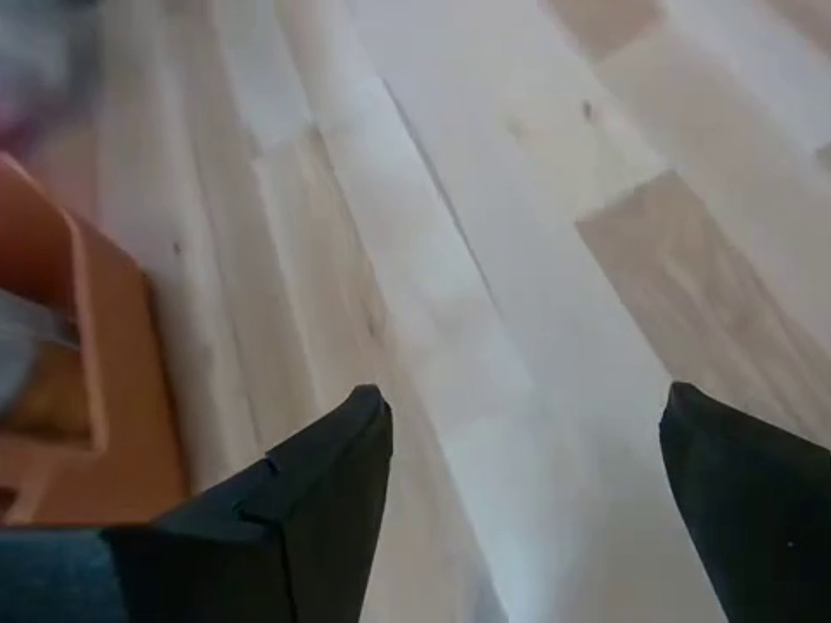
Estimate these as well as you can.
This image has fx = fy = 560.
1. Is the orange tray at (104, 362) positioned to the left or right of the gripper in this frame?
Left
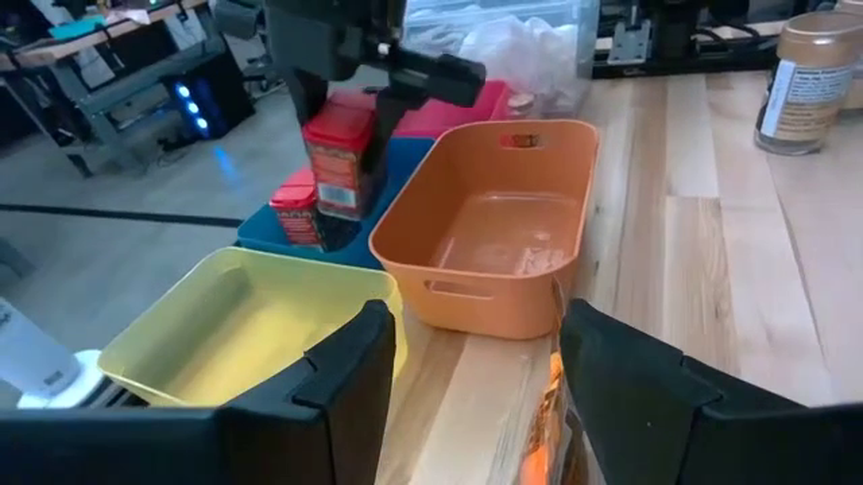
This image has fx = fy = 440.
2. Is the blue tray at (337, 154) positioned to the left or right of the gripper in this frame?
Left
